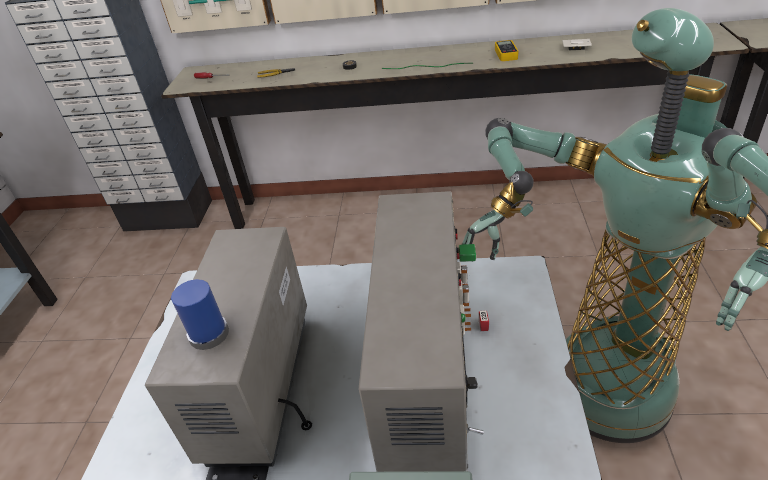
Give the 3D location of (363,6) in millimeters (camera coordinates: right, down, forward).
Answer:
(-92, -1043, 2502)

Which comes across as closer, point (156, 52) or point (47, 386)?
point (47, 386)

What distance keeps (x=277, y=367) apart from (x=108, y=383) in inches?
60.44

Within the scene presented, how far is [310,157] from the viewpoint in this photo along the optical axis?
10.083 ft

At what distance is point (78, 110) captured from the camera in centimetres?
260.7

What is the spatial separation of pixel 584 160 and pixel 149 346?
3.907 ft

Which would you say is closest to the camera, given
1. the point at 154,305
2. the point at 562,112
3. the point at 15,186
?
the point at 154,305

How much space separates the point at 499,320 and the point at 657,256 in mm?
486

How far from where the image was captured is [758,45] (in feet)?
7.463

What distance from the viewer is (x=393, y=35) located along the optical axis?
2628 millimetres

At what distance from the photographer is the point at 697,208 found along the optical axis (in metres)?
1.269

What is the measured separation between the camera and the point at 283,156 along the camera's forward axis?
10.100 ft

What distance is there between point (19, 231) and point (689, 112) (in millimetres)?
3426

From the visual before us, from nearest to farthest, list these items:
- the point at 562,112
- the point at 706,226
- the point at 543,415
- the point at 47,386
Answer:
1. the point at 543,415
2. the point at 706,226
3. the point at 47,386
4. the point at 562,112

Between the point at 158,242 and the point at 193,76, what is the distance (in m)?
0.919

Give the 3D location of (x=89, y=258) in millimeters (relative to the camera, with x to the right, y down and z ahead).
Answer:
(-1560, 98, 2968)

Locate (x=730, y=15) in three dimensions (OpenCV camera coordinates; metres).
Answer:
(1.542, -0.999, 2.493)

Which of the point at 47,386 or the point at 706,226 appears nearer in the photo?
the point at 706,226

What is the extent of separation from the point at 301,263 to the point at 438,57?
1165 mm

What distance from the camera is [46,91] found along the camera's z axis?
9.534 feet

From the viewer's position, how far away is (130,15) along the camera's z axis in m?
2.498

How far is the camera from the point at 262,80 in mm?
2534

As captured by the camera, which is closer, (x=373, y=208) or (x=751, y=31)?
(x=751, y=31)
